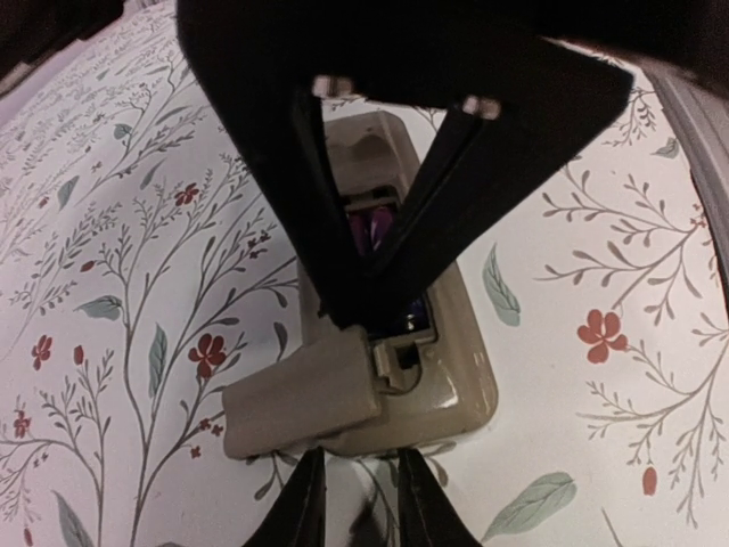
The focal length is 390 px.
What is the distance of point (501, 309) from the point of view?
11.9 cm

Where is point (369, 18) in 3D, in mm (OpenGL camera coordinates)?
(1, 28, -38)

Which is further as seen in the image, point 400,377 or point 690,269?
point 690,269

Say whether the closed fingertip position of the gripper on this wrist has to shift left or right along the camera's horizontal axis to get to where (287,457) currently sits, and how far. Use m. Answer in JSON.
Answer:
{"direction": "left", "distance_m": 0.022}

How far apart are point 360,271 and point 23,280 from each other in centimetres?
20.9

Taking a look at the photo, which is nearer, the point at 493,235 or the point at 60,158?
the point at 493,235

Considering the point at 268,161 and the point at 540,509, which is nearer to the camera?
the point at 268,161

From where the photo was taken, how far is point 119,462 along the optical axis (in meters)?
0.10

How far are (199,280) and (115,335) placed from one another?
1.72 inches

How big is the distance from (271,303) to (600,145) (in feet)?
0.54

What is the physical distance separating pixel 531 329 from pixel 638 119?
0.15 m

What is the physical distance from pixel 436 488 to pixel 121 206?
0.20 meters

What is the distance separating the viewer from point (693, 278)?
0.11 metres

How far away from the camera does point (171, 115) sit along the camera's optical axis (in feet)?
0.74

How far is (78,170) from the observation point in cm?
21.6

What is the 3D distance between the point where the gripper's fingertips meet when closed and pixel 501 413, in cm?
4.2

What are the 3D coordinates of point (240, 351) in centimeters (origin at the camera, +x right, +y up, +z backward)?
(-4.0, -2.8, -12.4)

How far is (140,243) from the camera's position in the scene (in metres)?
0.16

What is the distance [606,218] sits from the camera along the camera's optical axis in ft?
0.43

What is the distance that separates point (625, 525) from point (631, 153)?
158mm

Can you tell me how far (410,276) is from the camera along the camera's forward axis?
83 millimetres

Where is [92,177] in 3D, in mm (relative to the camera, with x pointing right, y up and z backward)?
(-173, 59, -205)

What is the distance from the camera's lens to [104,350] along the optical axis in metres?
0.13

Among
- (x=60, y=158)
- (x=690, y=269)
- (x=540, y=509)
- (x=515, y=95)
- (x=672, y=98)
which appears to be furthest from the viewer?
(x=60, y=158)

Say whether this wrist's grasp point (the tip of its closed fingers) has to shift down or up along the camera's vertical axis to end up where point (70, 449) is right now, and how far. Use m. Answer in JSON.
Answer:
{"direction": "down", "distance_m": 0.017}

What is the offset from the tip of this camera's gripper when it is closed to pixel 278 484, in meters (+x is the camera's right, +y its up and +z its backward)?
(-0.024, -0.010, -0.004)

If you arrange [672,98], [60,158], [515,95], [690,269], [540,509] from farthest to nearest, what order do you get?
[60,158] > [672,98] > [690,269] > [540,509] > [515,95]
